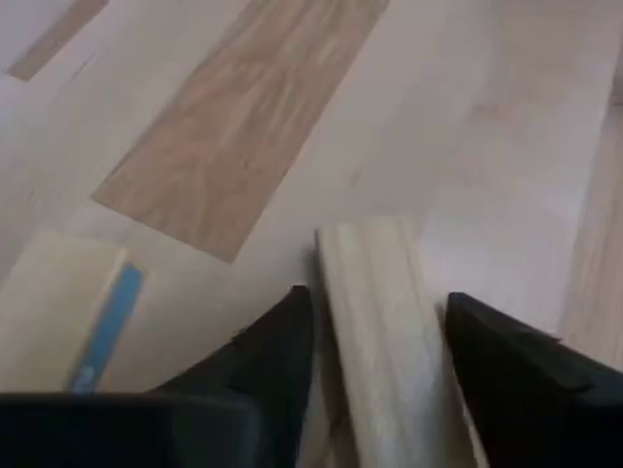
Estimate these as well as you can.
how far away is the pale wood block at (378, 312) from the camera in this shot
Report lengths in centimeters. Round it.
9cm

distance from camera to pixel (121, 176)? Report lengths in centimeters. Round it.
12cm

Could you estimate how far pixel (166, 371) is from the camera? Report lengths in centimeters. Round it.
10cm

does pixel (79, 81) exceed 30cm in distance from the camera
no

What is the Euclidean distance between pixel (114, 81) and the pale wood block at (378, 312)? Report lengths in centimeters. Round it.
11cm

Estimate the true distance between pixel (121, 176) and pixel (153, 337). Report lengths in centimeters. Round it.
5cm

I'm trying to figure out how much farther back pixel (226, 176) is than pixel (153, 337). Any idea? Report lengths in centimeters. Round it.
2cm

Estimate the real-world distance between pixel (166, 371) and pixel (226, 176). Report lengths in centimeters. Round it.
5cm

